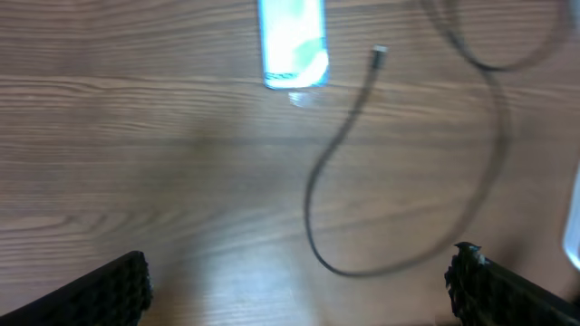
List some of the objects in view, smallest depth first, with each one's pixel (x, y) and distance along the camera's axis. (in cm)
1. smartphone: [294, 53]; 35.6 cm
2. black cable: [560, 31]; 41.5 cm
3. black cable: [501, 122]; 42.2 cm

